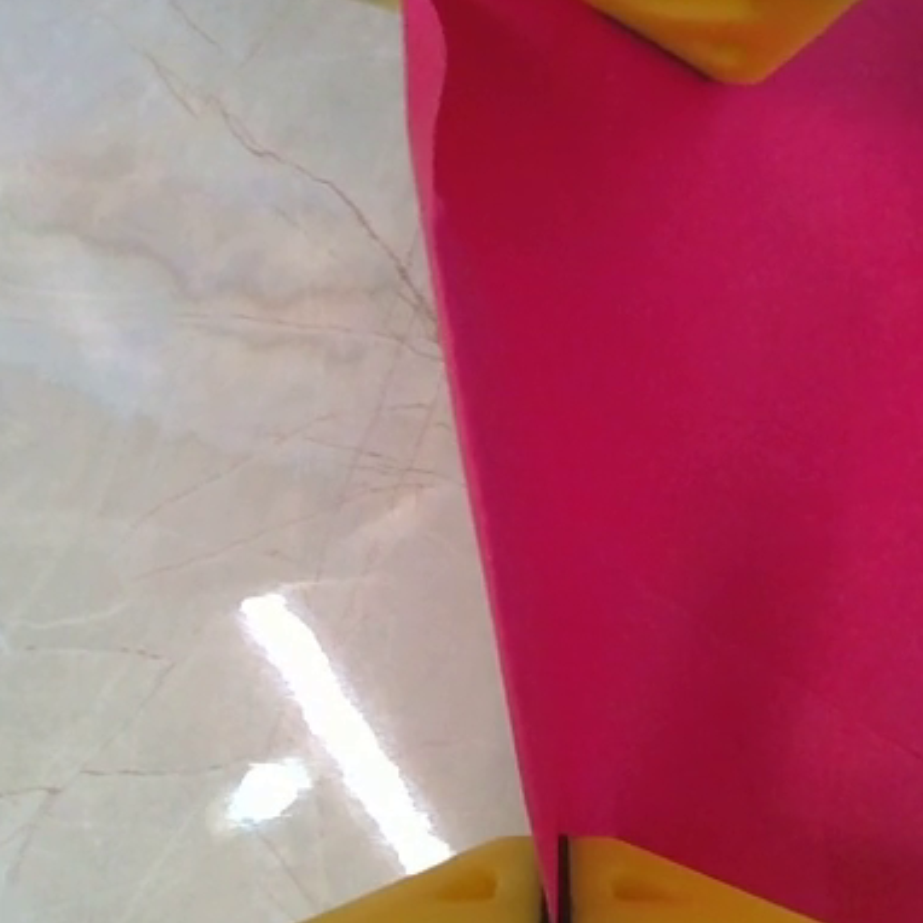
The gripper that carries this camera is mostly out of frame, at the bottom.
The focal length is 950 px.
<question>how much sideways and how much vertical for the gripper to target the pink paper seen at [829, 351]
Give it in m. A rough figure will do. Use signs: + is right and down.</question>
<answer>[0.03, -0.05]</answer>
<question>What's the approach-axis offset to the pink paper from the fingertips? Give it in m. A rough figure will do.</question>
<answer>0.03</answer>
